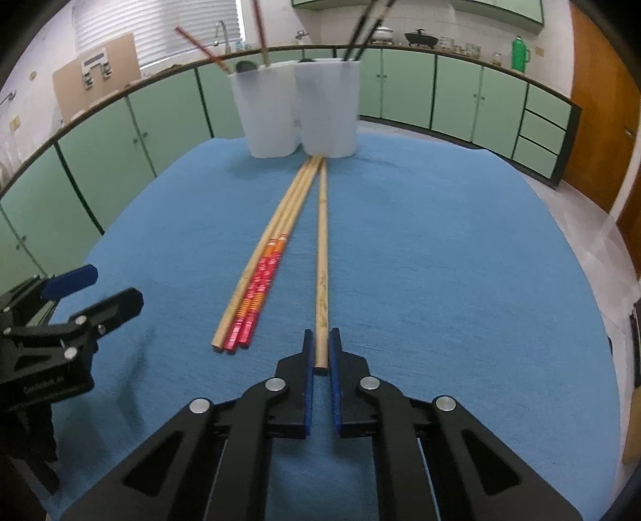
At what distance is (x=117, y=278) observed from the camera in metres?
0.178

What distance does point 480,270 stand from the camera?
0.152m

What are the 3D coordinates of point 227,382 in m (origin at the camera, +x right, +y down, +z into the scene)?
(-0.050, 0.059, 0.117)

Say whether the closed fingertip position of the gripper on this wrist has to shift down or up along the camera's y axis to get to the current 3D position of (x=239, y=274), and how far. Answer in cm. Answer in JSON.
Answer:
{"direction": "up", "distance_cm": 3.5}

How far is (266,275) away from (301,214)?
0.239ft

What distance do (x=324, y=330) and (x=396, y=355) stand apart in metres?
0.042

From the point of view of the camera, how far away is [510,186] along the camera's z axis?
0.766ft

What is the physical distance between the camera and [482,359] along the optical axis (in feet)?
0.367

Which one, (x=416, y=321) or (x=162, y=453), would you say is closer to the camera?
(x=162, y=453)

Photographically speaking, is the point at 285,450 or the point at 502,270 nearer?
the point at 285,450

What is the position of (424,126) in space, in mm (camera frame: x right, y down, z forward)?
(896, -1251, 1701)

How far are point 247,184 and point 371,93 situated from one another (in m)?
2.204

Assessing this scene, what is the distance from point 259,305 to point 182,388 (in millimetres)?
70

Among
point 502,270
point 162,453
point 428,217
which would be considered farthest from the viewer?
point 428,217

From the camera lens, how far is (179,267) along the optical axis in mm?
178

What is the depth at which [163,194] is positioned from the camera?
27.3cm

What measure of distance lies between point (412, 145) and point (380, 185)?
0.142 metres

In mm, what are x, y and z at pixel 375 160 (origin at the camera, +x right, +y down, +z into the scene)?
(66, -134, 266)

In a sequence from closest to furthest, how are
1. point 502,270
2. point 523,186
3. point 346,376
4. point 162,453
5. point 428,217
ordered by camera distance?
1. point 162,453
2. point 346,376
3. point 502,270
4. point 428,217
5. point 523,186

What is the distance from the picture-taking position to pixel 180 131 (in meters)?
1.078

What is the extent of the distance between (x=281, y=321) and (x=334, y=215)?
0.103 m

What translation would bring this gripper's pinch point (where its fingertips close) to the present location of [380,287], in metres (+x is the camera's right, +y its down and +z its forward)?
(0.037, -0.027, 0.021)

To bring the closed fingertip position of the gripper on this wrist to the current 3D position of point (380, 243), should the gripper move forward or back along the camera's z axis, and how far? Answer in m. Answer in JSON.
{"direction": "forward", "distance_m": 0.046}

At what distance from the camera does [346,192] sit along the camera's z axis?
8.74 inches

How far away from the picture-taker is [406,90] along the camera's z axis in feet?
5.069

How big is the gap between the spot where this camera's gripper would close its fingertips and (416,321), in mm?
55
